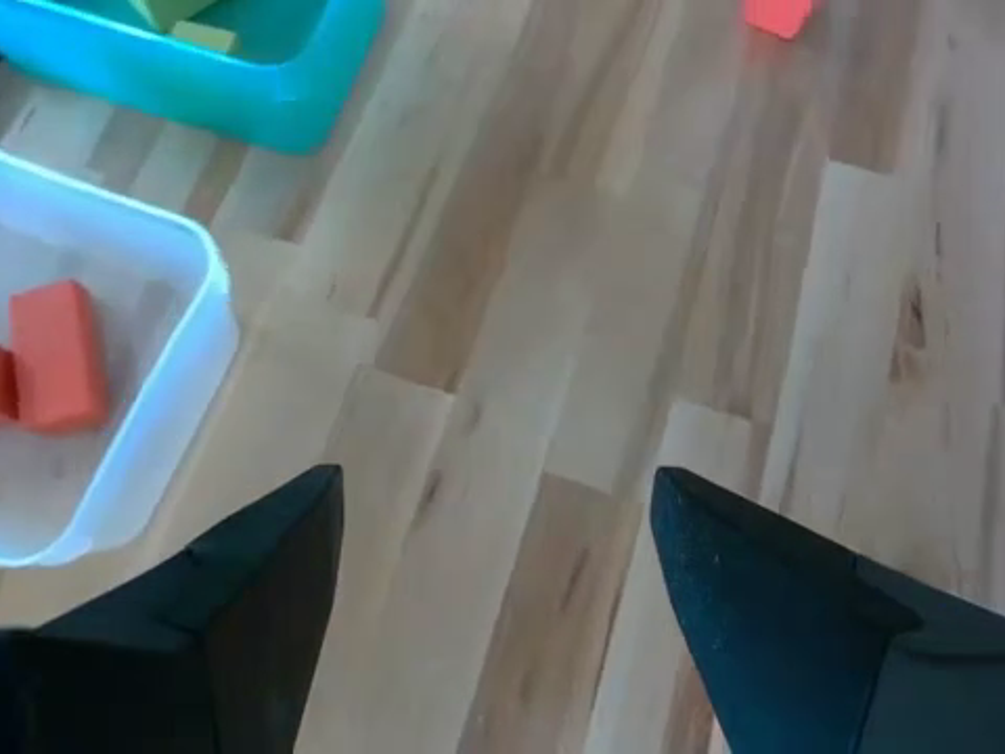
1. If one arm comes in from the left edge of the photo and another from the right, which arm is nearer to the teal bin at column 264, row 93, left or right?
Left.
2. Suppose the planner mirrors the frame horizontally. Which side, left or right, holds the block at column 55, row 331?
Right.
